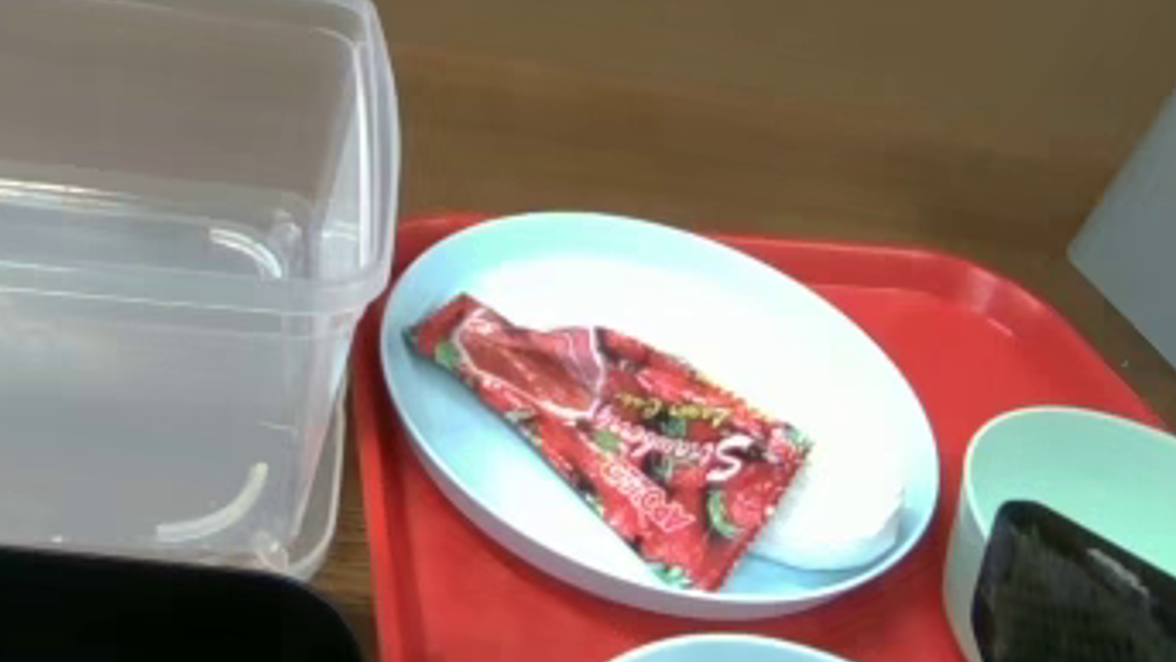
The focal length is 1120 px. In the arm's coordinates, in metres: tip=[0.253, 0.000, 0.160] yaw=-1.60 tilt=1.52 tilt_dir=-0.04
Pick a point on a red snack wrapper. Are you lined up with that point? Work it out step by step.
Red snack wrapper: at (656, 440)
Where the gripper would land if it went straight down: below the picture
Error right in the picture ≈ 0.091 m
Error up in the picture ≈ 0.187 m
Picture right, in the arm's axes = (cos(yaw), sin(yaw)) = (cos(-1.60), sin(-1.60)) = (-0.029, -1.000)
Picture up, in the arm's axes = (-sin(yaw), cos(yaw)) = (1.000, -0.029)
Move = error right × picture right + error up × picture up = 0.091 × (-0.029, -1.000) + 0.187 × (1.000, -0.029) = (0.184, -0.096) m
New position = tip + move = (0.253, 0.000) + (0.184, -0.096) = (0.437, -0.096) m
Length of the move = √(0.184² + (-0.096)²) = 0.208 m
Lined up (within 0.02 m)? 0.208 ≥ 0.02, so no
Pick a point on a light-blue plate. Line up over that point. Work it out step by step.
Light-blue plate: at (570, 269)
Where the gripper would land if it went straight down: below the picture
Error right in the picture ≈ 0.077 m
Error up in the picture ≈ 0.293 m
Picture right, in the arm's axes = (cos(yaw), sin(yaw)) = (cos(-1.60), sin(-1.60)) = (-0.029, -1.000)
Picture up, in the arm's axes = (-sin(yaw), cos(yaw)) = (1.000, -0.029)
Move = error right × picture right + error up × picture up = 0.077 × (-0.029, -1.000) + 0.293 × (1.000, -0.029) = (0.291, -0.085) m
New position = tip + move = (0.253, 0.000) + (0.291, -0.085) = (0.544, -0.085) m
Length of the move = √(0.291² + (-0.085)²) = 0.303 m
Lined up to begin with (within 0.02 m)? 0.303 ≥ 0.02, so no
